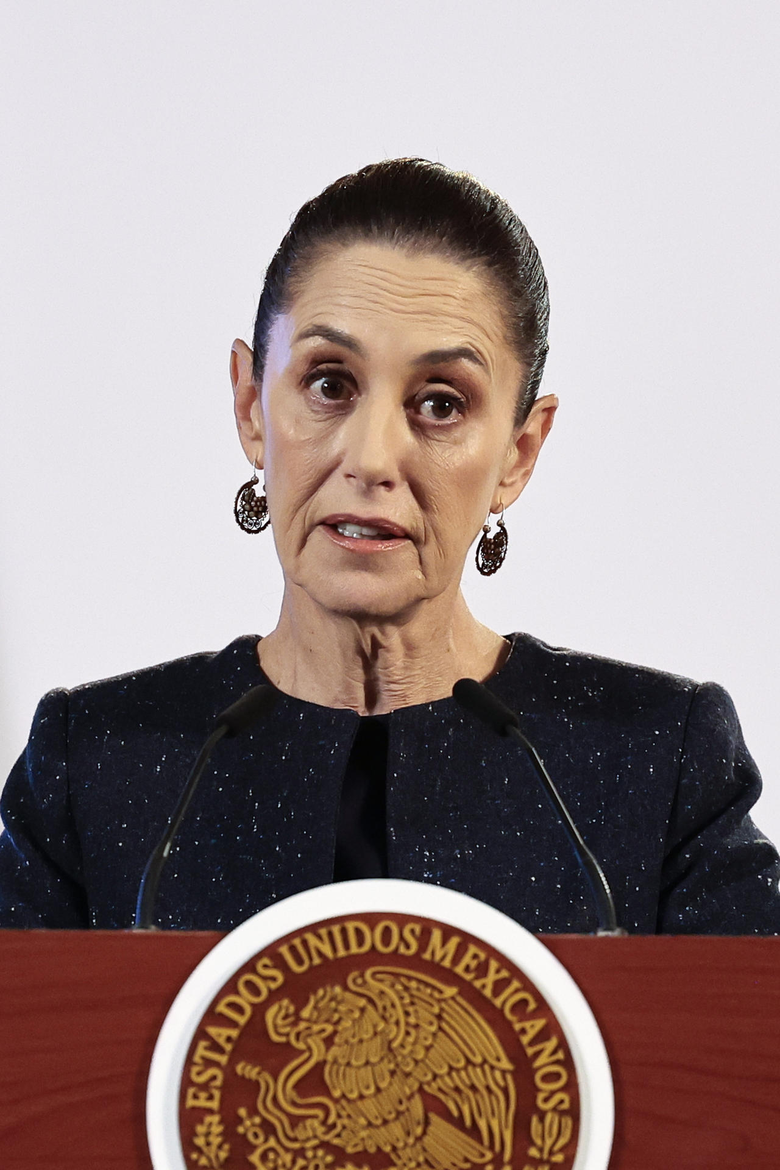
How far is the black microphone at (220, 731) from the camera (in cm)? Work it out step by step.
Opposite edges: (266, 683), (135, 929)
True size across the line of sight: about 14.4 cm
Size in the image = sqrt((266 - 135)^2 + (929 - 683)^2) = 279 px
Focal length: about 8830 px
Depth = focal length * true size / size in the image = 8830 * 14.4 / 279 = 455.7 cm
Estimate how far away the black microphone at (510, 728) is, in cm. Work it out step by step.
Opposite edges: (467, 678), (623, 932)
True size across the line of sight: about 15.4 cm
Size in the image = sqrt((623 - 467)^2 + (932 - 678)^2) = 298 px
Depth = focal length * true size / size in the image = 8830 * 15.4 / 298 = 456.3 cm
